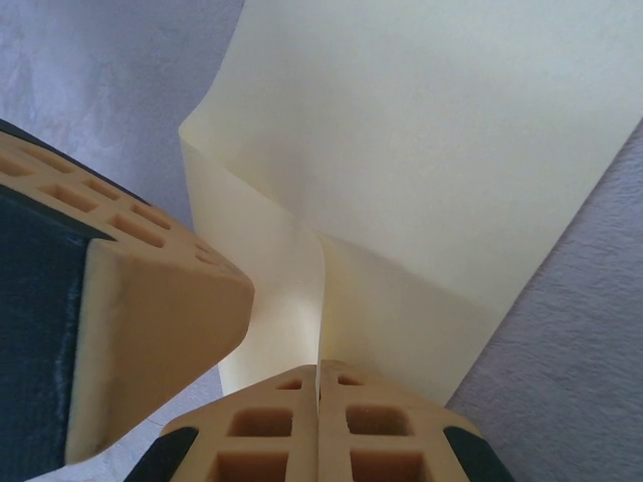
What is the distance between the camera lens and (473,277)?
0.248ft

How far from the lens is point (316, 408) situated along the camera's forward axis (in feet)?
0.23

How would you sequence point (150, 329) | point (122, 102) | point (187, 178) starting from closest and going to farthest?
point (150, 329)
point (187, 178)
point (122, 102)

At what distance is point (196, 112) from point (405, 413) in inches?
4.06

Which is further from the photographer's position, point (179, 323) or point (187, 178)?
point (187, 178)

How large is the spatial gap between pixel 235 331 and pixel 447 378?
0.147 feet

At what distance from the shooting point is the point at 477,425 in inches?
2.98

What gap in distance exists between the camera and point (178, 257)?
0.07 m

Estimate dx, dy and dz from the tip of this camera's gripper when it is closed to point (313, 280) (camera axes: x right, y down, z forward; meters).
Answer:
(-0.002, -0.024, 0.004)

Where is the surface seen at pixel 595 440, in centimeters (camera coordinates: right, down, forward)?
(4.6, 3.3, 6.5)

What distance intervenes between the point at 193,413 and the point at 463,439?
0.04 m

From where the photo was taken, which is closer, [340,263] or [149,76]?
[340,263]

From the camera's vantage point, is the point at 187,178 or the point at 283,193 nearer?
the point at 283,193

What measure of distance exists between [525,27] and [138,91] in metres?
0.13

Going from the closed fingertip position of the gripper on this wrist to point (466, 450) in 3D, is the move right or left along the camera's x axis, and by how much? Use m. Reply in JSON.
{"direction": "right", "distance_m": 0.021}

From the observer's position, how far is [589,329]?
0.07 meters

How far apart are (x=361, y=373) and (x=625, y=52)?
0.07m

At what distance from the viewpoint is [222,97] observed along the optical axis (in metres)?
0.12

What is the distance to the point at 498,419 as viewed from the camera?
0.07 meters

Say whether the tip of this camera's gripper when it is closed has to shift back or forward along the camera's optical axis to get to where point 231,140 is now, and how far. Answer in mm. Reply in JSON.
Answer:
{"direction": "forward", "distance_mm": 20}

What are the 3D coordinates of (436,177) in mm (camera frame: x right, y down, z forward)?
(24, -12, 79)

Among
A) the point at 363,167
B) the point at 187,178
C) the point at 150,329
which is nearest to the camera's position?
the point at 150,329

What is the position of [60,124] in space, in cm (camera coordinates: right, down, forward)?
(-11.8, -5.2, 17.9)

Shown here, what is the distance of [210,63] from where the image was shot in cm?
11.9

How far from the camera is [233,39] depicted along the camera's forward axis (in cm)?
11.3

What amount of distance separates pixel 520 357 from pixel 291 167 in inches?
2.60

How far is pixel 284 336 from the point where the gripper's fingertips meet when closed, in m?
0.02
